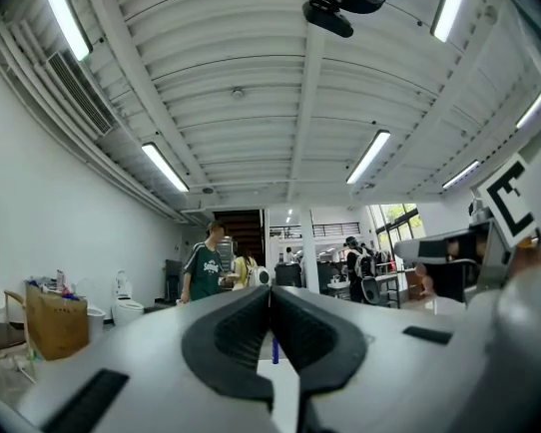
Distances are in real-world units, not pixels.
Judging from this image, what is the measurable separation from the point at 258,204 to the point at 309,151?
5.596 ft

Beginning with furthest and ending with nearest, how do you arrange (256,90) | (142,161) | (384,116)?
(142,161), (384,116), (256,90)

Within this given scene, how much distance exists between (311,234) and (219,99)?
3.052 metres

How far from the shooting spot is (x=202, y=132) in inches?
70.59

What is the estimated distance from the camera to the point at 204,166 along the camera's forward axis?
2.464 m

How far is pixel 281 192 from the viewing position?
3.483 metres

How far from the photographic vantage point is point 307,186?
3269 millimetres

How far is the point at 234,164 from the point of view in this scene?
248.9 centimetres

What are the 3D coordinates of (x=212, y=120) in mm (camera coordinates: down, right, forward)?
(-1231, -745, 1638)

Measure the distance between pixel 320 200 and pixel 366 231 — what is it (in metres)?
3.755

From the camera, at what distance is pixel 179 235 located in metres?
4.218

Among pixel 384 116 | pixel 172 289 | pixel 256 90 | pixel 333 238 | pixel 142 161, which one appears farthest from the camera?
pixel 333 238

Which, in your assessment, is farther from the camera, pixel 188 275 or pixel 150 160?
pixel 150 160

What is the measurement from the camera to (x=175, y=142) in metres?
1.708

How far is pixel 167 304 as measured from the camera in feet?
9.344

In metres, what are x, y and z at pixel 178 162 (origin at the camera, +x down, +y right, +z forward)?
(-0.937, -1.599, 2.261)

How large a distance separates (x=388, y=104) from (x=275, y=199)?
9.147 feet

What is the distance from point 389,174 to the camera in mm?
2473

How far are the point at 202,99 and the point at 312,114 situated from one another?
135.2 centimetres

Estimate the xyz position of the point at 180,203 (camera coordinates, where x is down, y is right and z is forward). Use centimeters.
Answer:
(-33.4, -231.6, 349.3)

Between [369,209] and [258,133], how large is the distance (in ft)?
20.396

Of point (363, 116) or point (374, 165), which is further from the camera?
point (374, 165)

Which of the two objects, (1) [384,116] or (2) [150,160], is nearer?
(1) [384,116]
